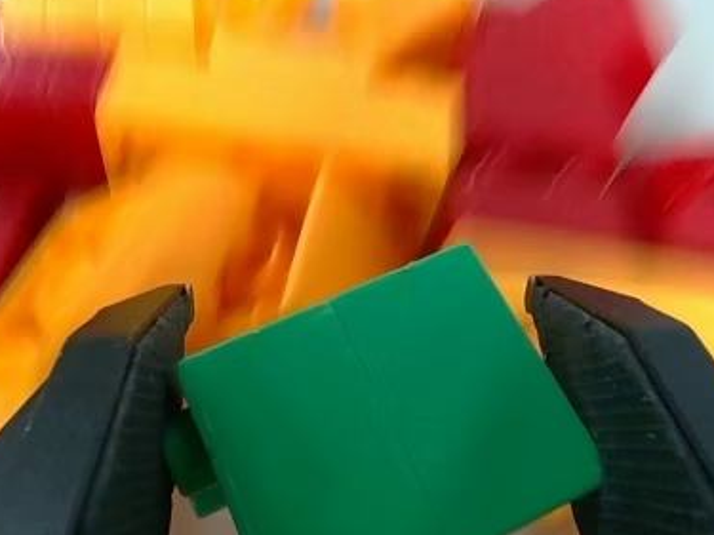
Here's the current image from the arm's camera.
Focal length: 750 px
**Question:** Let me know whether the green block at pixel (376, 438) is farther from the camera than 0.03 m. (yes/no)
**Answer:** Yes.

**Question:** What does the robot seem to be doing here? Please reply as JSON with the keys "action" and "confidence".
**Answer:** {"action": "gripping or picking up a block", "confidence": "medium"}

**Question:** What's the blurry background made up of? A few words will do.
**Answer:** A jumble of yellow-orange and red objects

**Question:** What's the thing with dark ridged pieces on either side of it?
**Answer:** It's a smooth green block with flat faces, sitting between the gripper's fingers.

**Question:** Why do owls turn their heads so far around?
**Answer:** Their eyes are fixed in their sockets, so they have to turn their heads to look around.

